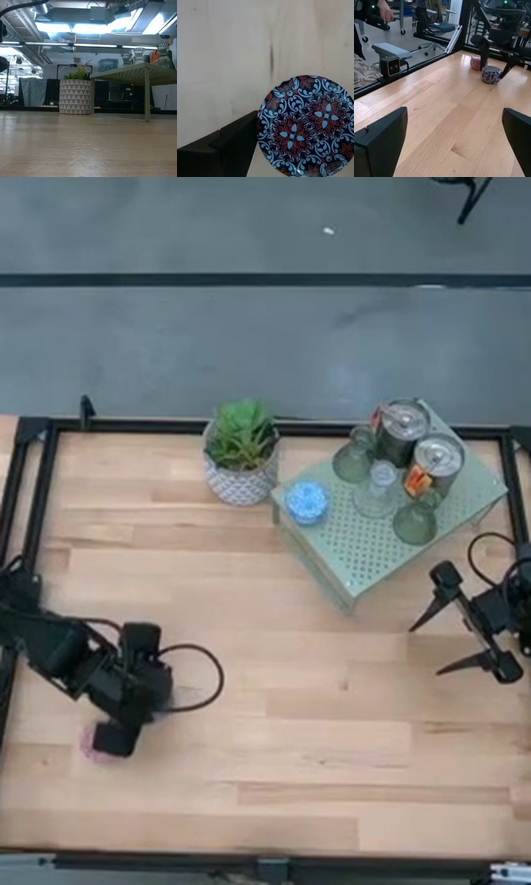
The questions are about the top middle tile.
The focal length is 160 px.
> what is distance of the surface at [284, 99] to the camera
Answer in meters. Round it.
It's 0.09 m away.
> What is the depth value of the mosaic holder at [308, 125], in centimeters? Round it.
Estimated at 9 cm.
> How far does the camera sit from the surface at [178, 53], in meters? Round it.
I'd estimate 0.15 m.
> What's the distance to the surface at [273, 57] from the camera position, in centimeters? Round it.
14 cm, roughly.
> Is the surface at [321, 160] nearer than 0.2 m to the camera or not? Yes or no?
Yes.
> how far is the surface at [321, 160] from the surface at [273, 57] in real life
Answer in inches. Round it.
About 3 in, straight-line.
